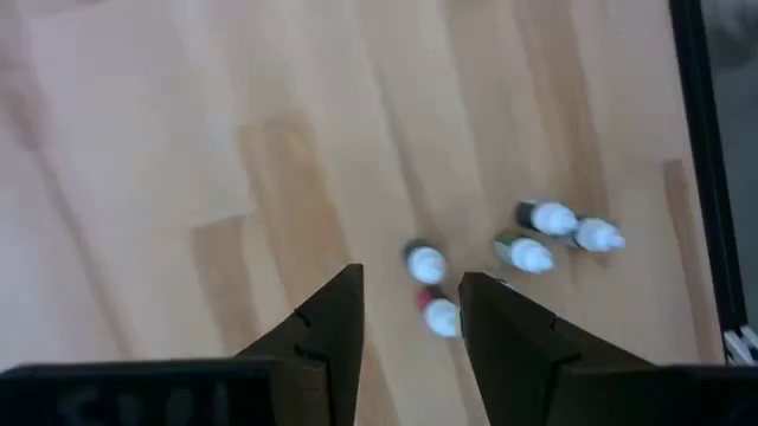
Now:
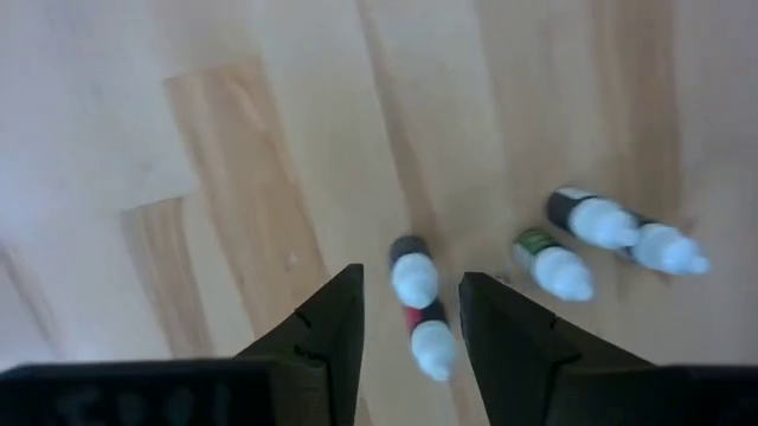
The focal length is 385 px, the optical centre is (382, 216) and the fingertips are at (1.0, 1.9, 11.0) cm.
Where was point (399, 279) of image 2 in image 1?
[413, 265]
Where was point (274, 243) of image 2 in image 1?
[313, 250]
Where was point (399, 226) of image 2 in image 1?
[409, 232]
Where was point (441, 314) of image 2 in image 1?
[444, 294]
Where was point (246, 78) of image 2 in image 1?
[297, 126]
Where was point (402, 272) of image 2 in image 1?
[415, 260]
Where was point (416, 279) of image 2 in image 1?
[427, 263]
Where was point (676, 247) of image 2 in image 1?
[602, 229]
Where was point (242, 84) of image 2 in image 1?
[295, 130]
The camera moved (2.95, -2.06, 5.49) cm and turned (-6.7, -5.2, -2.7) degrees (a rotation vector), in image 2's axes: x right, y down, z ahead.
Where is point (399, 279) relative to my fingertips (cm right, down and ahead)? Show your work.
In image 1: (413, 265)
Lens distortion: small
With the camera's turn undone = (413, 265) rotated by (6.7, 5.2, 2.7) degrees = (447, 222)
Shift in y = 222 - 279 = -57 px
Pixels from centre = 222 - 216 = 6 px
Depth = (focal length * move down - pixels from centre * move ahead) / shift = (385 * (-2.06) - 6 * 5.49) / (-57) = (-793.1 - 32.94) / (-57) = -826.04 / (-57) = 14.5 cm
Right of the camera = (x - centre x) * depth / focal length = (399 - 382) * 14.5 / 385 = 0.6 cm
Down from the camera = (y - centre y) * depth / focal length = (279 - 216) * 14.5 / 385 = 2.4 cm
Offset = (right, down, depth) - fingertips = (0.6, 2.4, 14.5) - (1.0, 1.9, 11.0) = (-0.4, 0.5, 3.5) cm
Is that point where the fingertips would close? no
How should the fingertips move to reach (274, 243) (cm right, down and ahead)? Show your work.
In image 1: (313, 250)
Lens distortion: small
With the camera's turn undone = (313, 250) rotated by (6.7, 5.2, 2.7) degrees = (348, 202)
Shift in x = 348 - 274 = 74 px
Pixels from centre = 348 - 382 = -34 px
Depth = (focal length * move right - pixels from centre * move ahead) / shift = (385 * 2.95 - (-34) * 5.49) / 74 = (1135.75 - (-186.66)) / 74 = 1322.41 / 74 = 17.9 cm
Right of the camera = (x - centre x) * depth / focal length = (274 - 382) * 17.9 / 385 = -5.0 cm
Down from the camera = (y - centre y) * depth / focal length = (243 - 216) * 17.9 / 385 = 1.3 cm
Offset = (right, down, depth) - fingertips = (-5.0, 1.3, 17.9) - (1.0, 1.9, 11.0) = (-6.0, -0.6, 6.9) cm
Is that point where the fingertips would close? no
